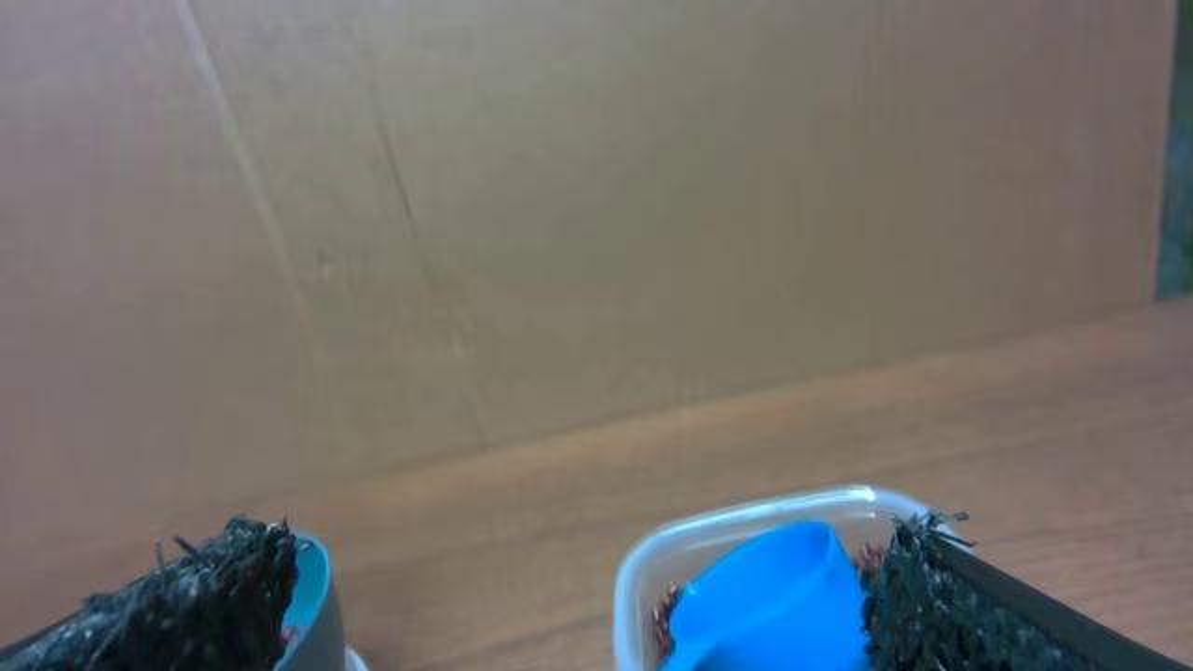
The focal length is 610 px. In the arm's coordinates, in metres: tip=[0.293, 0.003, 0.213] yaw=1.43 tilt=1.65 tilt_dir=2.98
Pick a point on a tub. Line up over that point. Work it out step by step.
Tub: pixel (644, 582)
Where the gripper would land: below the image
Gap right in the image ≈ -0.017 m
Gap up in the image ≈ 0.166 m
Image right, in the arm's axes = (cos(yaw), sin(yaw)) = (cos(1.43), sin(1.43)) = (0.140, 0.990)
Image up, in the arm's axes = (-sin(yaw), cos(yaw)) = (-0.990, 0.140)
Move = gap right · image right + gap up · image up = -0.017 · (0.140, 0.990) + 0.166 · (-0.990, 0.140) = (-0.167, 0.006) m
New position = tip + move = (0.293, 0.003) + (-0.167, 0.006) = (0.126, 0.009) m
Length of the move = √((-0.167)² + 0.006²) = 0.167 m
Lined up already (within 0.02 m)? 0.167 ≥ 0.02, so no
